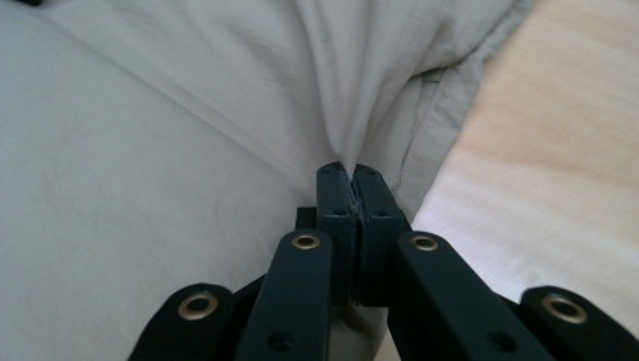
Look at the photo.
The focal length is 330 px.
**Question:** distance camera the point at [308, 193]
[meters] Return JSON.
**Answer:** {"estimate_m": 0.099}

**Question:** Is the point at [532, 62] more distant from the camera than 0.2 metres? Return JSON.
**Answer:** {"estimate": false}

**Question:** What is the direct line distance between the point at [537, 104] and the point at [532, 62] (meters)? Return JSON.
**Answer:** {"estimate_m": 0.023}

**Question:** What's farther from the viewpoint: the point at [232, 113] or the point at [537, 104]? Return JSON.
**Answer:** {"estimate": "point at [537, 104]"}

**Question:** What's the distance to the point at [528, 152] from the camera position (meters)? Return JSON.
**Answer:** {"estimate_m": 0.126}

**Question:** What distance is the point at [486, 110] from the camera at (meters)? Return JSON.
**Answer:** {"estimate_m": 0.132}

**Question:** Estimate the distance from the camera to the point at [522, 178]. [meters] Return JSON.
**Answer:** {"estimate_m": 0.121}

